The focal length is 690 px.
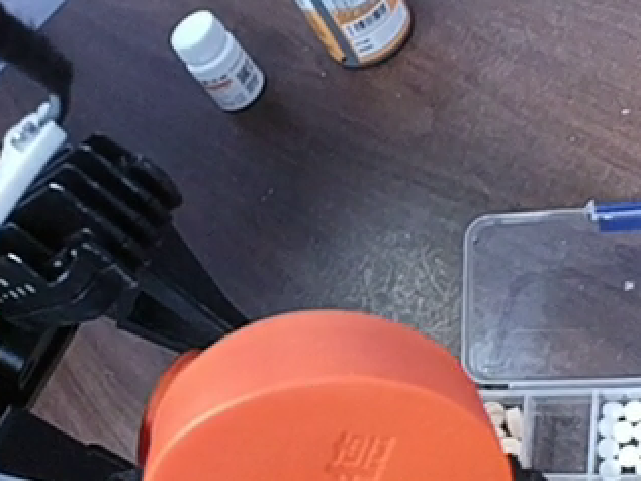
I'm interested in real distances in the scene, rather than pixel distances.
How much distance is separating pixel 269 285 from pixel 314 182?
2.35 inches

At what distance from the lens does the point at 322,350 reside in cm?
8.3

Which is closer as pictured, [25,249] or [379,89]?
[25,249]

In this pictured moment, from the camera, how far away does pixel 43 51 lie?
1.866ft

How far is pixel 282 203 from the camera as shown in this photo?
359 millimetres

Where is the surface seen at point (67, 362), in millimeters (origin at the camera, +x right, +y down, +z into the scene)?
(-143, 73, 371)

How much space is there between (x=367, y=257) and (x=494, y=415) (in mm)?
100

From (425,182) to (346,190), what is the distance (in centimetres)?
4.2

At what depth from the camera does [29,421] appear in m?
0.170

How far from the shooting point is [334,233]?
0.334 meters

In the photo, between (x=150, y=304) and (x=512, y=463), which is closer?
(x=512, y=463)

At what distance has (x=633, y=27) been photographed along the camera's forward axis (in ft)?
1.015

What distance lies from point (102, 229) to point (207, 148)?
292 millimetres

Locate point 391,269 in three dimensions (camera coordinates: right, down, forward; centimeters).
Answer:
(3.2, 1.3, 31.1)

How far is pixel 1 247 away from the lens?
11.9cm

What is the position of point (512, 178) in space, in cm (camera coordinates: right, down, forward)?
(8.8, -2.7, 30.4)

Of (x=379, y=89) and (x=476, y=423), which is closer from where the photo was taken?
(x=476, y=423)

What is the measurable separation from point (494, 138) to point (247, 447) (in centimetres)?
26.5

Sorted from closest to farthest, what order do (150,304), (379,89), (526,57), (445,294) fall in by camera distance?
(150,304)
(445,294)
(526,57)
(379,89)

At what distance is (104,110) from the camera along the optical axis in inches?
18.71

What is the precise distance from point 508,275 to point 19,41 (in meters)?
0.531

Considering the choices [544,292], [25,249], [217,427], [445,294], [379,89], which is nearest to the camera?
[217,427]

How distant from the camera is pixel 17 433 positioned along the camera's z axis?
16.7 cm
